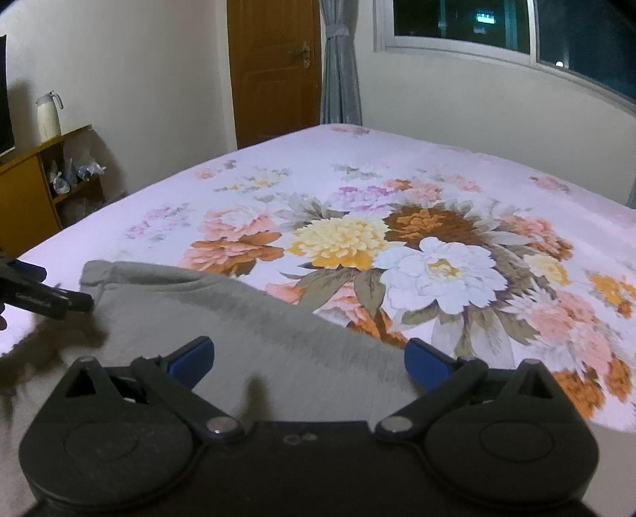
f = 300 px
Report the depth value at the flowered bed at (398, 179).
21.3 inches
Taking depth into account, what's the distance between the point at (246, 157) and the flowered bed at (398, 179)?
14.3 inches
Identify whichever of the point at (246, 157) and the point at (279, 454) lies farther from the camera.
The point at (246, 157)
Depth to the point at (435, 133), please.
54.9 inches
Which one is farther, camera-wise: the point at (505, 142) or the point at (225, 226)?
The point at (505, 142)
